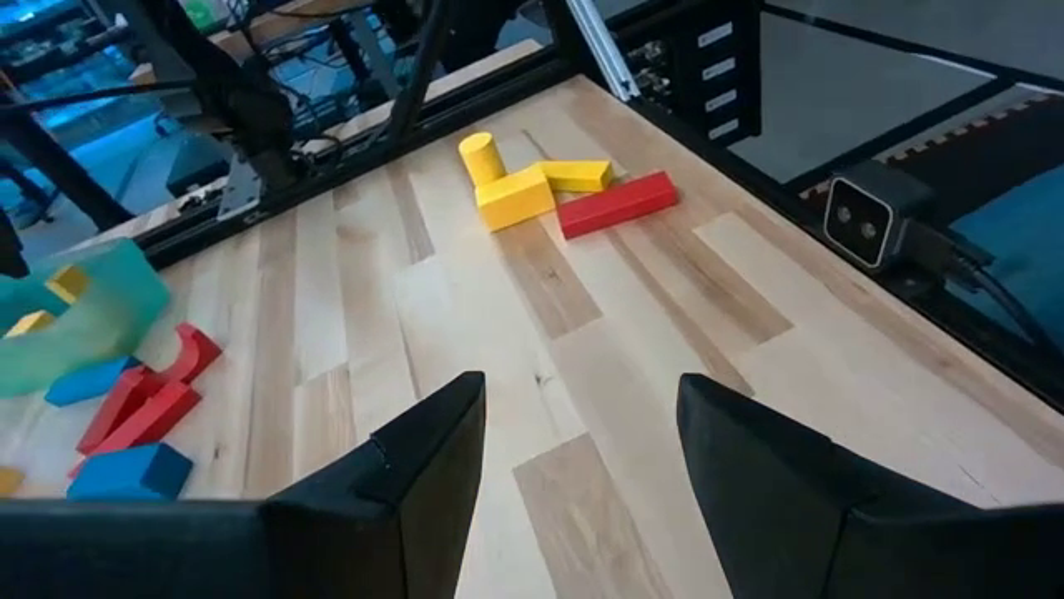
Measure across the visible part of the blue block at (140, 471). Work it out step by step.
Physical size ~ 6.9 cm
Edge pixels: (80, 471), (188, 471)
Size in pixels = 188 - 80 = 108 px
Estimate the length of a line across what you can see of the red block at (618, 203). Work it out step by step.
Physical size ~ 8.7 cm
Edge pixels: (561, 223), (672, 186)
Size in pixels = sqrt((672 - 561)**2 + (223 - 186)**2) = 117 px
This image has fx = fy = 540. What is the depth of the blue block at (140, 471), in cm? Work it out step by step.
Depth = focal length * physical size / size in pixels = 540 * 6.9 / 108 = 34.5 cm
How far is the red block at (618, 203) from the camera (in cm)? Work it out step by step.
Depth = focal length * physical size / size in pixels = 540 * 8.7 / 117 = 40.2 cm
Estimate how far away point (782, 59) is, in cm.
208.3
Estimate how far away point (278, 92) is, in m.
0.57
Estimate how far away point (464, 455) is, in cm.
8.3
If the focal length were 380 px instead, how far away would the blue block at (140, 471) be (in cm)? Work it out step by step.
Depth = focal length * physical size / size in pixels = 380 * 6.9 / 108 = 24.3 cm
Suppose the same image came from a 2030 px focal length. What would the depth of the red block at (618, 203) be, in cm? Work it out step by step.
Depth = focal length * physical size / size in pixels = 2030 * 8.7 / 117 = 150.9 cm
